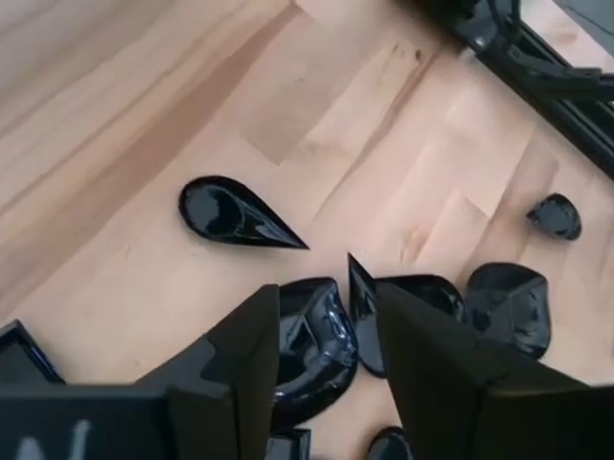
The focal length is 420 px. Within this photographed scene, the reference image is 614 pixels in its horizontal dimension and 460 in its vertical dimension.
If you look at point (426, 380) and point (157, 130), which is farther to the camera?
point (157, 130)

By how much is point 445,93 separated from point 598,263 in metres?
0.24

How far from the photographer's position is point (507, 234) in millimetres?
402

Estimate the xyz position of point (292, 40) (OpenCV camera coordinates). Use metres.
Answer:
(-0.014, -0.173, 0.378)

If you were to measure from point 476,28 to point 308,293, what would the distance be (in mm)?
343

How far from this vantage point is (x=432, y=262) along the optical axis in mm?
361

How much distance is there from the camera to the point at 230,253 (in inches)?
11.80

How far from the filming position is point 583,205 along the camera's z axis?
1.492 ft

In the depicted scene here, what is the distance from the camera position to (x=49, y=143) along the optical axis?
0.908ft

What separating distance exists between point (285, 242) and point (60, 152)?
0.17 metres

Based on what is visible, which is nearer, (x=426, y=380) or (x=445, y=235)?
(x=426, y=380)

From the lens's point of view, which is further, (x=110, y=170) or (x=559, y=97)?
(x=559, y=97)

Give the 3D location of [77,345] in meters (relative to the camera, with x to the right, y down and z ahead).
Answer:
(-0.142, 0.071, 0.249)

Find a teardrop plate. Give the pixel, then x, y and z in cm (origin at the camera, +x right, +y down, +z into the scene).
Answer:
(237,214), at (-5.0, -1.1, 29.6)

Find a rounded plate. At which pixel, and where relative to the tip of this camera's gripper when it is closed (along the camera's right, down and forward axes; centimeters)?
(310, 345), offset (-0.5, 5.7, 16.7)

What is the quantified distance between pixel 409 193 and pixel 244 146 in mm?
152

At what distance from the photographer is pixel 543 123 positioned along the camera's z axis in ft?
1.54

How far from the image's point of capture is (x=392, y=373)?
94 mm

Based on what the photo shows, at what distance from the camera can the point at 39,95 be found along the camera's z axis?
0.28 meters
